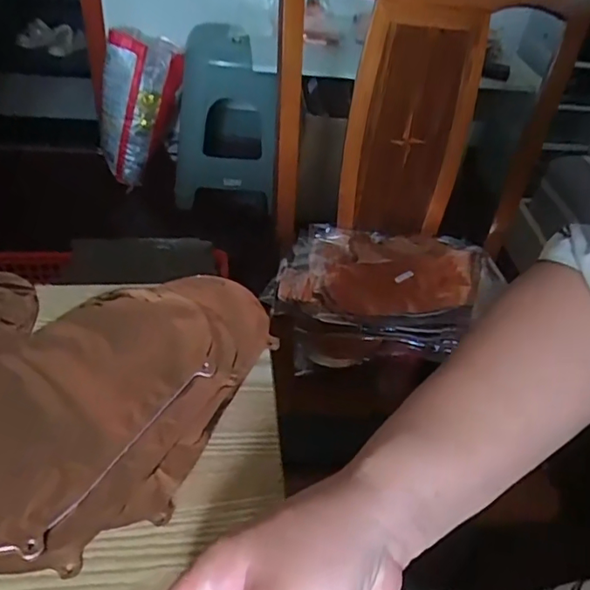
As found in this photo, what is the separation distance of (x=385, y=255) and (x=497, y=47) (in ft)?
4.37

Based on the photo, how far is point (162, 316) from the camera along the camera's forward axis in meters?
0.44

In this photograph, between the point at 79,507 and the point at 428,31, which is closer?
the point at 79,507

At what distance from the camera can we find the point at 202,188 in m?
1.90

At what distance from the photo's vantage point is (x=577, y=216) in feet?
5.39

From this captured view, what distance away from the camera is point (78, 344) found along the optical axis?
1.354 feet

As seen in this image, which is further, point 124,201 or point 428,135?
point 124,201

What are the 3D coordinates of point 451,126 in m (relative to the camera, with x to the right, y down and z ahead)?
(0.265, -0.286, 0.930)

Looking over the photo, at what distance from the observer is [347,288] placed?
0.83m

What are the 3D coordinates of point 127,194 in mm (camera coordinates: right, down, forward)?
(-624, -376, 2050)

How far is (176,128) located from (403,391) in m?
1.58

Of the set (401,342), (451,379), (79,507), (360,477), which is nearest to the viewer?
(360,477)

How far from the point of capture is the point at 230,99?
190.4 cm

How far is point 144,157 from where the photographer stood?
2.03 metres

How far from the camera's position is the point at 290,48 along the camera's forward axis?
753mm

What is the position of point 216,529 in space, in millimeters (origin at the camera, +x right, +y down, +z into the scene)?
(-46, 137, 320)

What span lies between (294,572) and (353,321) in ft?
1.86

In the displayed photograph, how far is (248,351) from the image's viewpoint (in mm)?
419

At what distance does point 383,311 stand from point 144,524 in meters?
0.55

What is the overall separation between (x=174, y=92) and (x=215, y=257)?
4.263 feet

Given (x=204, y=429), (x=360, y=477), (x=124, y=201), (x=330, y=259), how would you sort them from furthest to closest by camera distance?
(x=124, y=201), (x=330, y=259), (x=204, y=429), (x=360, y=477)

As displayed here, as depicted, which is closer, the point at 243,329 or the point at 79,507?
the point at 79,507

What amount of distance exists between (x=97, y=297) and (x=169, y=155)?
177.2 cm
